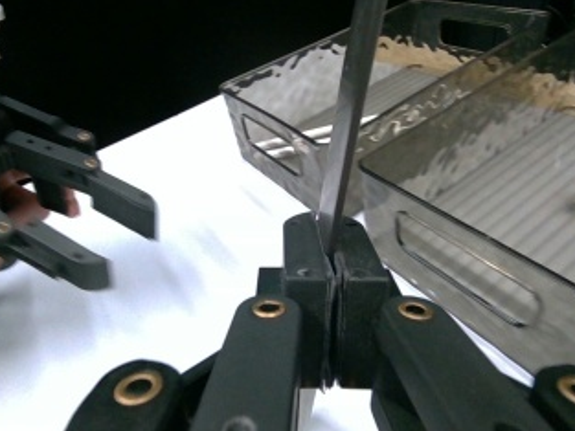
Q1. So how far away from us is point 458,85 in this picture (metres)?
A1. ~0.308 metres

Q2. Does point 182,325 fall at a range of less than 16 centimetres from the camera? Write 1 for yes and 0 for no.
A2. 0

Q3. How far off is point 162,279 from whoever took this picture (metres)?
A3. ~0.305 metres

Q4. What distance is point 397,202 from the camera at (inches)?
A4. ~8.7 inches

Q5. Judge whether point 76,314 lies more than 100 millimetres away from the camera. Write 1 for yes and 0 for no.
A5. 1

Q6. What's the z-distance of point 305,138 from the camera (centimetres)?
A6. ~27.2 centimetres

